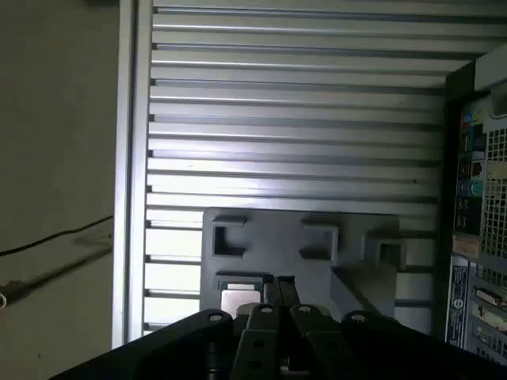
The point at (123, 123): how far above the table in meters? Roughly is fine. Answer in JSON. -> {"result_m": 0.00}
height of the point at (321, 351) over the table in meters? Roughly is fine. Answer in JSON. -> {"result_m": 0.26}
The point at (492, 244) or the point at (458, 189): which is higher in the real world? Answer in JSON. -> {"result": "point at (492, 244)"}
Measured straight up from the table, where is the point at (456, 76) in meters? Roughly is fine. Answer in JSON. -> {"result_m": 0.03}
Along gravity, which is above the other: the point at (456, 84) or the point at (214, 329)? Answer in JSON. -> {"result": "point at (214, 329)"}
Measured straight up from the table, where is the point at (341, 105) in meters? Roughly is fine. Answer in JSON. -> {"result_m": 0.00}
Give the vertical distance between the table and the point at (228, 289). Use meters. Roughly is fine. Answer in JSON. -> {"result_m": 0.02}
